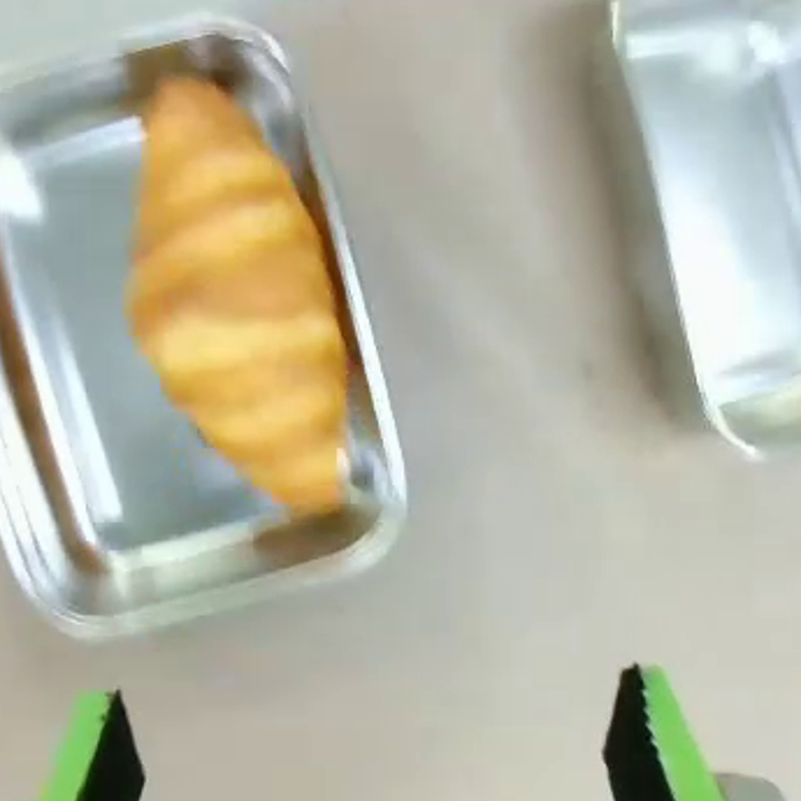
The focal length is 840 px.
Seen from the camera, the container lies at a depth of 302 millimetres.
Seen from the camera, the bread lies at a depth of 240 millimetres.
The length of the bread is about 140 millimetres.
Width-wise, the bread comes in at 64 millimetres.
